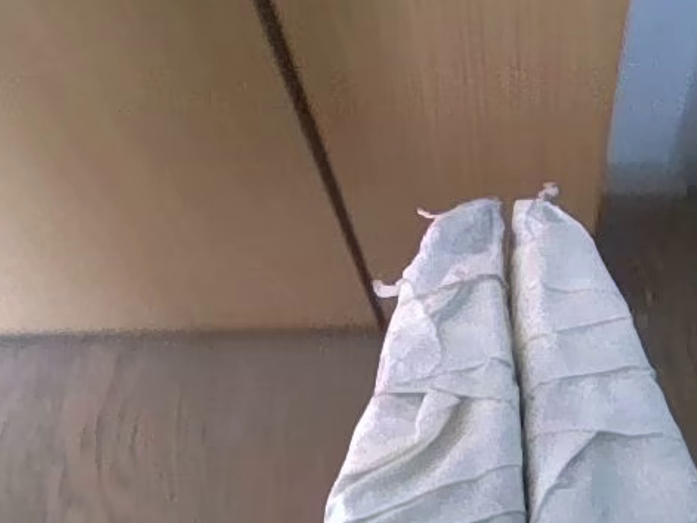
the point at 107,362 to the tan wood-grain panel located at 49,31 dist: 41.7 cm
the tan wood-grain panel located at 49,31 observed depth: 44.2 cm
camera range to the point at 234,36: 43.8 cm
camera-to-point at 70,54 distance: 45.5 cm
the point at 512,154/the point at 641,150 closer to camera: the point at 512,154
the point at 267,307 z distance from camera: 74.2 cm
viewer distance to the point at 107,362: 80.9 cm
